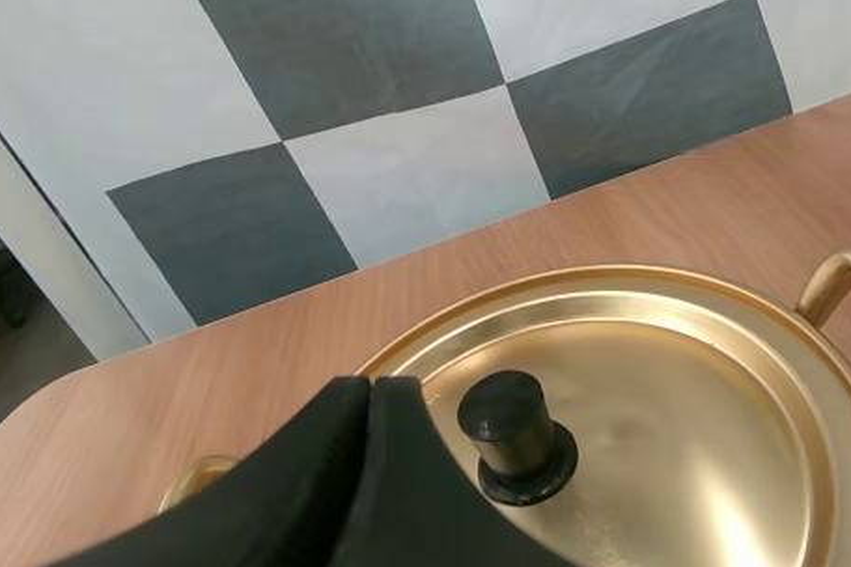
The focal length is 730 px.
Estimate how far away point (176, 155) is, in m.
0.503
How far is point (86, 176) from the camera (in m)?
0.523
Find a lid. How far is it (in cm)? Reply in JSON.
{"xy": [732, 467], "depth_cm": 18.1}
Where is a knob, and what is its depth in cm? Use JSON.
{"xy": [525, 448], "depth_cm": 18.0}
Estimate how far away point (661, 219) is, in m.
0.399
